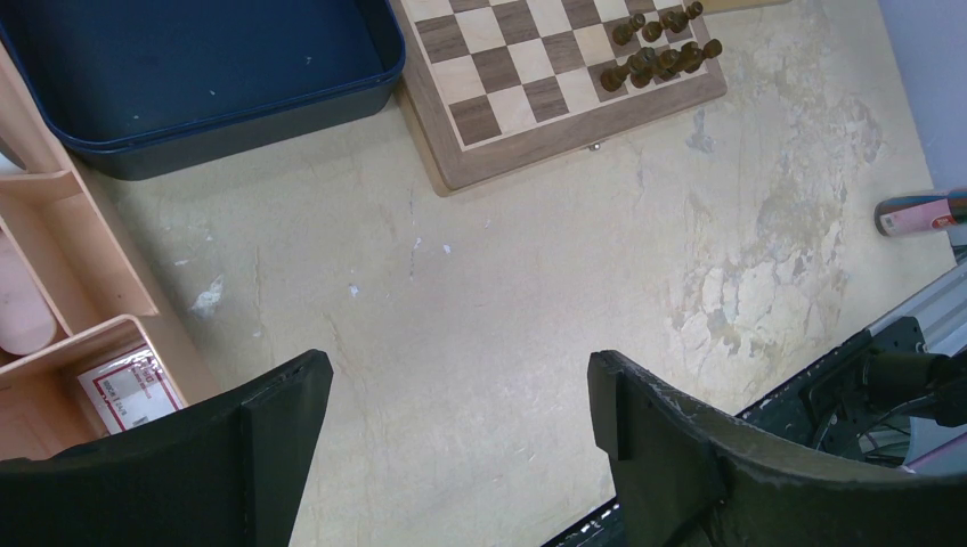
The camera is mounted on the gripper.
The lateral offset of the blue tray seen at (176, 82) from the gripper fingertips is 18.2cm to the left.
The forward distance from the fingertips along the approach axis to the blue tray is 20.3cm.
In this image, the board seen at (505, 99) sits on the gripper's right.
